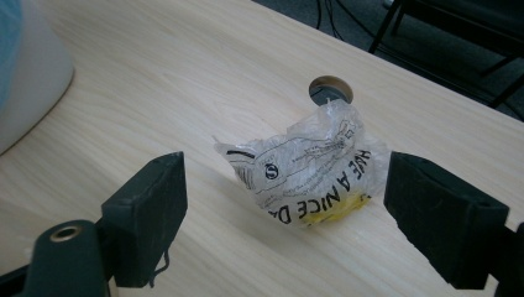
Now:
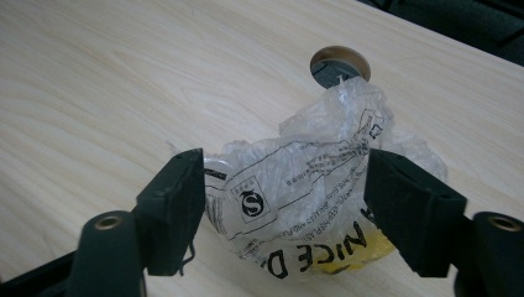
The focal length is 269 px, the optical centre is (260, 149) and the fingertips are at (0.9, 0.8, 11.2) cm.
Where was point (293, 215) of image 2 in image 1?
[296, 180]
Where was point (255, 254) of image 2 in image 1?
[270, 206]
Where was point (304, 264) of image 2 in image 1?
[301, 213]
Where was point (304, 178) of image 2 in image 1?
[303, 159]
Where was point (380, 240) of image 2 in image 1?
[348, 198]
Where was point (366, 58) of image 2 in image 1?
[350, 86]
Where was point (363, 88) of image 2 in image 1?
[343, 106]
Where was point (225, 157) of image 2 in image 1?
[253, 146]
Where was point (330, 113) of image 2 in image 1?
[321, 122]
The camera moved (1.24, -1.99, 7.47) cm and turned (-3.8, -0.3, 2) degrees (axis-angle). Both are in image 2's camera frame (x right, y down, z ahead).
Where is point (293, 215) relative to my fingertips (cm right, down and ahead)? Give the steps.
Match in image 1: (296, 180)
Lens distortion: small
Without the rotation = (296, 180) rotated by (3.8, 0.3, -2) degrees = (298, 161)
Parallax in y = 161 - 215 = -54 px
Pixels from centre = 161 - 149 = 12 px
Depth = (focal length · move down - pixels from centre · move ahead) / parallax = (269 · (-1.99) - 12 · 7.47) / (-54) = (-535.31 - 89.64) / (-54) = -624.95 / (-54) = 11.6 cm
Right of the camera = (x - centre x) · depth / focal length = (293 - 260) · 11.6 / 269 = 1.4 cm
Down from the camera = (y - centre y) · depth / focal length = (215 - 149) · 11.6 / 269 = 2.8 cm
Offset = (right, down, depth) - fingertips = (1.4, 2.8, 11.6) - (0.9, 0.8, 11.2) = (0.5, 2.0, 0.4) cm
Between the fingers? no
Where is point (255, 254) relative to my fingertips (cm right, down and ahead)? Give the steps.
Match in image 1: (270, 206)
Lens distortion: small
Without the rotation = (270, 206) rotated by (3.8, 0.3, -2) degrees = (273, 187)
Parallax in y = 187 - 254 = -67 px
Pixels from centre = 187 - 149 = 38 px
Depth = (focal length · move down - pixels from centre · move ahead) / parallax = (269 · (-1.99) - 38 · 7.47) / (-67) = (-535.31 - 283.86) / (-67) = -819.17 / (-67) = 12.2 cm
Right of the camera = (x - centre x) · depth / focal length = (255 - 260) · 12.2 / 269 = -0.2 cm
Down from the camera = (y - centre y) · depth / focal length = (254 - 149) · 12.2 / 269 = 4.8 cm
Offset = (right, down, depth) - fingertips = (-0.2, 4.8, 12.2) - (0.9, 0.8, 11.2) = (-1.1, 4.0, 1.0) cm
Between the fingers? no
